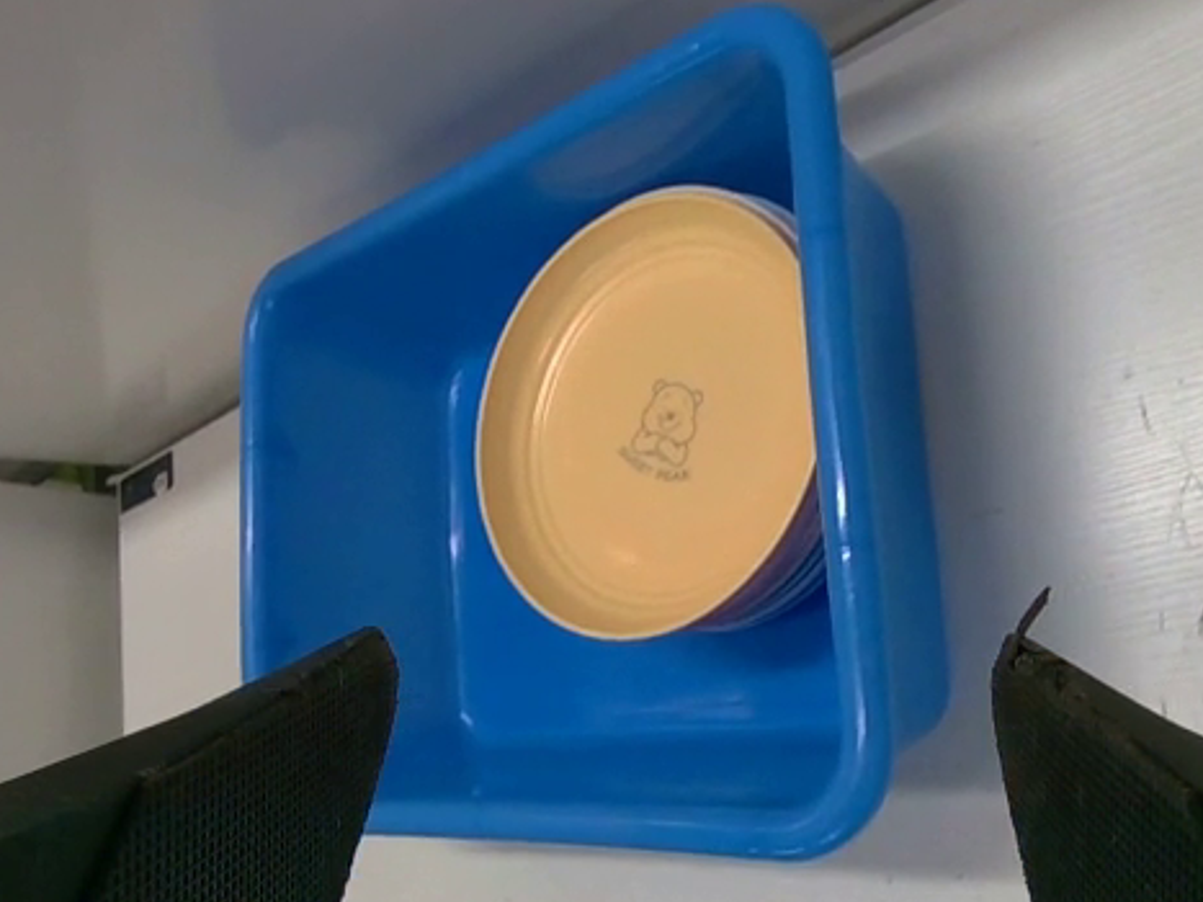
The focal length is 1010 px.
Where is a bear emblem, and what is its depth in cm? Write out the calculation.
Position in the image: (673, 408)
Endpoints: (657, 454), (684, 384)
Apparent size = √((684 - 657)² + (454 - 384)²) = 75 px
True size ≈ 3.4 cm
Depth = focal length × true size / apparent size = 1010 × 3.4 / 75 = 45.8 cm
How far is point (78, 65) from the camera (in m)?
0.447
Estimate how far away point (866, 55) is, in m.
0.486
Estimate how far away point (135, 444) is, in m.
0.929
